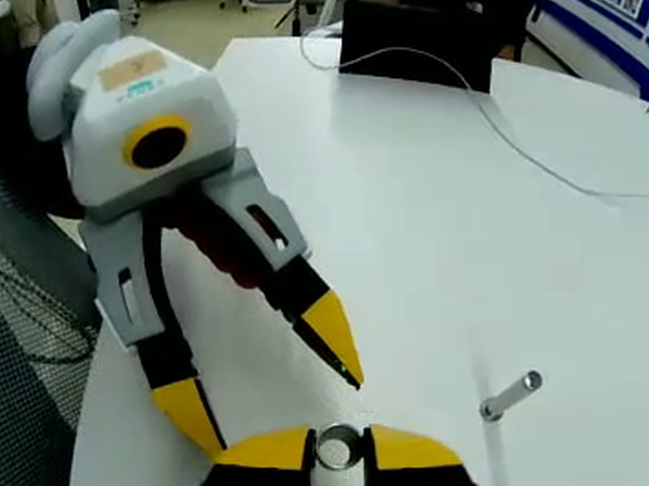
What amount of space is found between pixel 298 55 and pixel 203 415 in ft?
1.802

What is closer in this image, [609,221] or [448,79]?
[609,221]

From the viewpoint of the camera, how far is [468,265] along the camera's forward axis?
298mm

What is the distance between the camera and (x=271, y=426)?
21.3 cm

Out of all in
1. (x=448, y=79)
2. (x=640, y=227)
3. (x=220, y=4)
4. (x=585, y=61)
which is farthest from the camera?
(x=220, y=4)

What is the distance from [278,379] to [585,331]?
244 millimetres

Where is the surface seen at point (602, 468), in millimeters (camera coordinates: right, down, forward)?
(194, 160, 183)

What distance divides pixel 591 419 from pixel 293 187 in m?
0.318

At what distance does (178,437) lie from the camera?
0.665 ft

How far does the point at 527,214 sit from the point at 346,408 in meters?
0.257

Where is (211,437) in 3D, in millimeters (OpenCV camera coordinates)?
(-50, 83, 146)

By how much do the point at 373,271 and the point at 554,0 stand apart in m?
3.928

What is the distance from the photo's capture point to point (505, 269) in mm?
297

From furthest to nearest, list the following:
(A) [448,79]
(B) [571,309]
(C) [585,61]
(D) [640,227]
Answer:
1. (C) [585,61]
2. (A) [448,79]
3. (D) [640,227]
4. (B) [571,309]

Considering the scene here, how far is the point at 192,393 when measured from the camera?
151 millimetres

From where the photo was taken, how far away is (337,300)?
181 mm

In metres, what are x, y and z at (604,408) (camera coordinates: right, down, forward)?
(0.209, 0.125, 0.213)

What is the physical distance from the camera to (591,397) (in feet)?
0.723

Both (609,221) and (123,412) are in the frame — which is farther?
(609,221)

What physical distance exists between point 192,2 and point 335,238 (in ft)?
13.857

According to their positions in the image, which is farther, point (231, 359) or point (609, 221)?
point (609, 221)

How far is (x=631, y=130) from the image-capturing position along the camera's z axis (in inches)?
19.94

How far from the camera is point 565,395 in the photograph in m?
0.223
